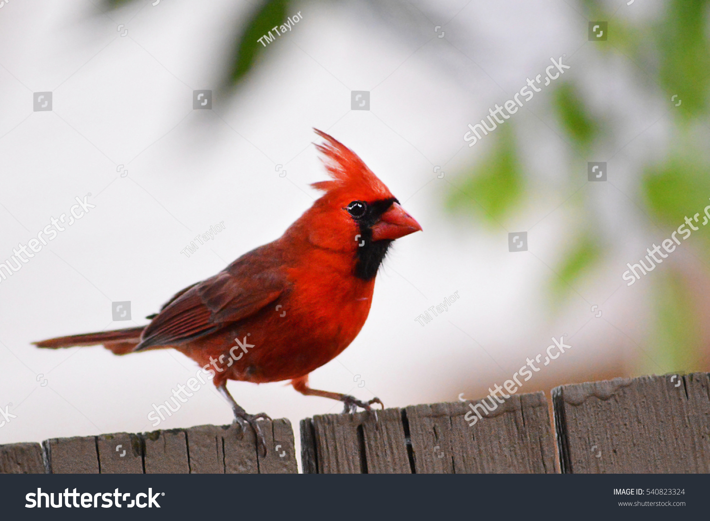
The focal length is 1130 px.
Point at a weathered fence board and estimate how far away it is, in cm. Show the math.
Location: (433, 439)
Edge pixels: (301, 444), (552, 435)
Size in pixels = √((552 - 301)² + (444 - 435)²) = 251 px
Physical size ≈ 13.7 cm
Depth = focal length × physical size / size in pixels = 1130 × 13.7 / 251 = 61.7 cm
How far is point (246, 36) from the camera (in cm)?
63.4
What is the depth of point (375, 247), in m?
0.741
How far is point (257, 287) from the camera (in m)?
0.736
